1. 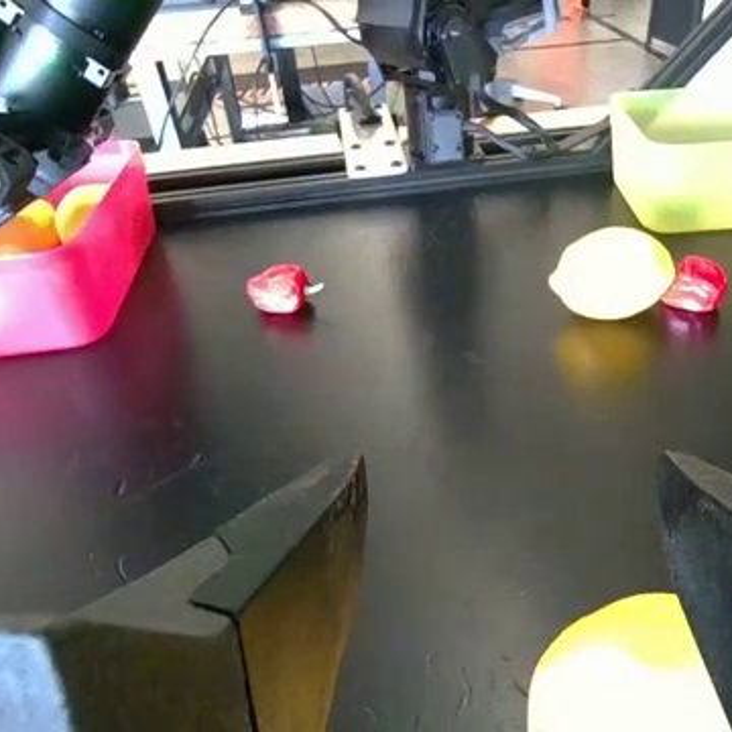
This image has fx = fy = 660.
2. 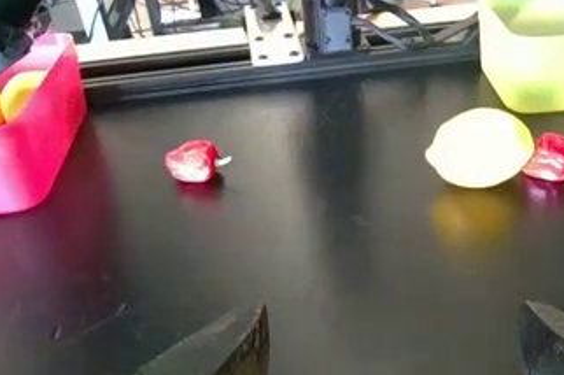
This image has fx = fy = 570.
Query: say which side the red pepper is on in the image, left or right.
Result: right
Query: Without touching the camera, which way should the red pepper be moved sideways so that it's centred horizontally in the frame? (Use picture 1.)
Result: left
